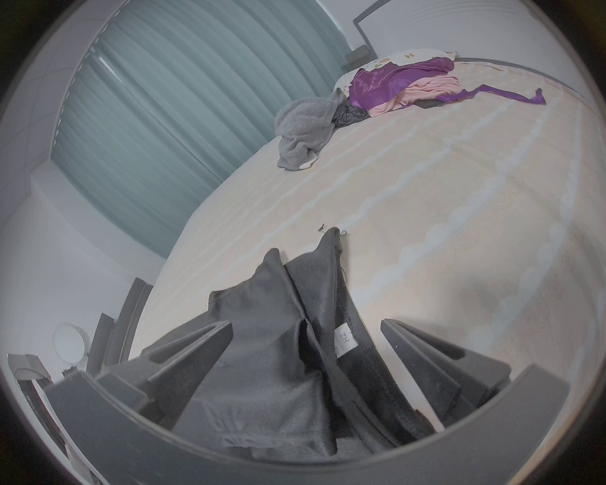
1. Would you say the spot at pixel (x=424, y=135) is behind the spot at pixel (x=340, y=149), depth-wise, from the camera's view? (yes/no)
no
2. depth from camera for the spot at pixel (x=195, y=194)
151.3 cm
3. When you look at this picture and think about how far things are from the camera, which would you say is nearer, the spot at pixel (x=395, y=238) or the spot at pixel (x=151, y=239)?
the spot at pixel (x=395, y=238)
4. Which has more distance from the camera: the spot at pixel (x=241, y=351) or the spot at pixel (x=264, y=131)?
the spot at pixel (x=264, y=131)
5. How long would a straight line from the spot at pixel (x=264, y=131) to the spot at pixel (x=241, y=351) be?
159.2 cm
